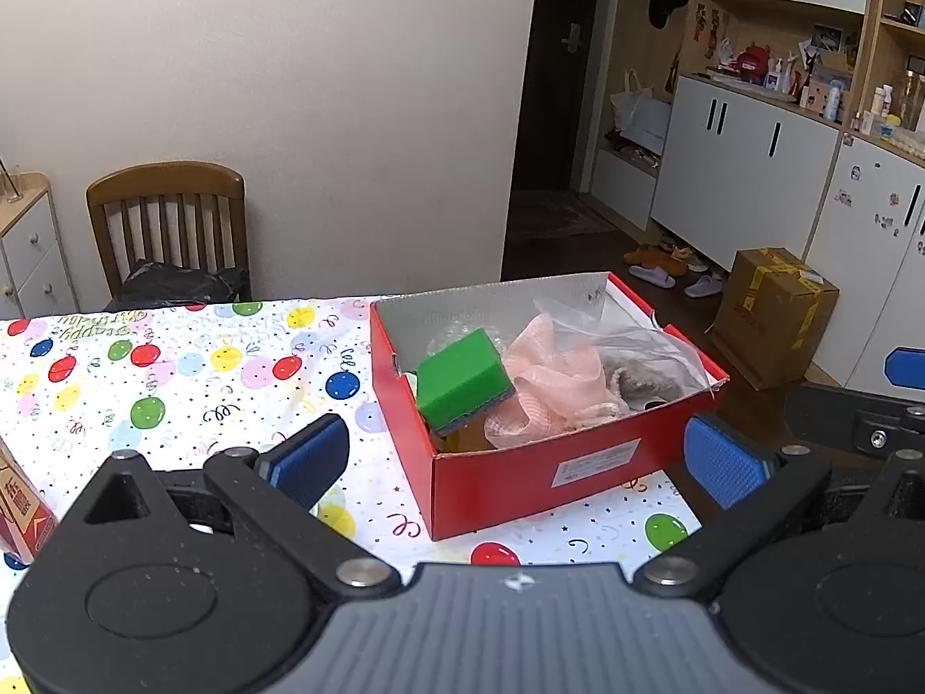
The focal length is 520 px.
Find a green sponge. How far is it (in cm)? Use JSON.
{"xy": [462, 381], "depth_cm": 37.2}
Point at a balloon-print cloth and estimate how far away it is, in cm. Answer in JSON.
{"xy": [183, 384], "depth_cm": 49.3}
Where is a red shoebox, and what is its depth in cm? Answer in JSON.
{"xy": [474, 491], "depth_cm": 36.9}
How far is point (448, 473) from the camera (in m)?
0.35
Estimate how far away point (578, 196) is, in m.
3.34
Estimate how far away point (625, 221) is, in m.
3.02
